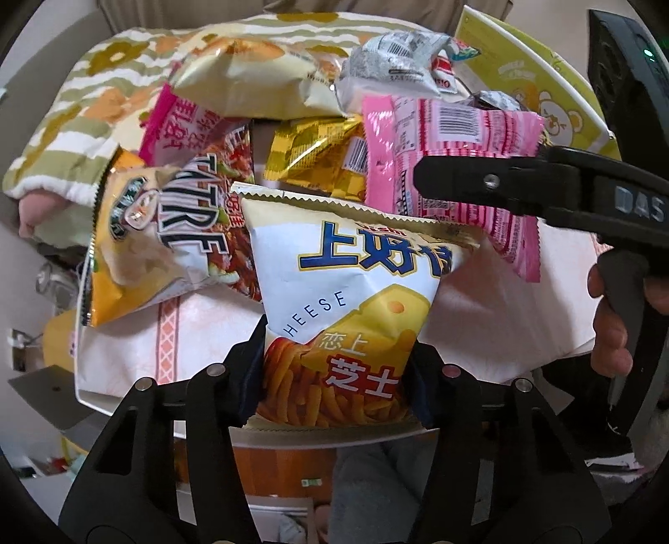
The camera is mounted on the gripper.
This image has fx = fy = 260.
**Question:** Next, the distance between the spot at pixel (456, 342) and the spot at pixel (445, 390). I need it in cm. Use a full sentence.
**Answer:** The segment joining the spot at pixel (456, 342) and the spot at pixel (445, 390) has a length of 9.4 cm.

**Question:** From the camera, how far is the spot at pixel (468, 383)? I need it in cm. Use a full sentence.
**Answer:** Measured from the camera, the spot at pixel (468, 383) is 6.4 cm away.

**Question:** Range to the spot at pixel (276, 261)? I need it in cm. Use a full sentence.
**Answer:** The estimated depth of the spot at pixel (276, 261) from the camera is 9.2 cm.

**Question:** Nearer to camera: the spot at pixel (317, 355), or the spot at pixel (456, 342)? Use a full sentence.
**Answer:** The spot at pixel (317, 355) and the spot at pixel (456, 342) differ in depth, and the closer of them is the spot at pixel (317, 355).

**Question:** Need to know the nearer one: the spot at pixel (187, 93) or the spot at pixel (445, 390). Use a full sentence.
**Answer:** Out of the spot at pixel (187, 93) and the spot at pixel (445, 390), closest to the camera is the spot at pixel (445, 390).

**Question:** Taking 20 cm as the threshold, is the spot at pixel (307, 283) beyond it from the camera? Answer yes or no.
**Answer:** no

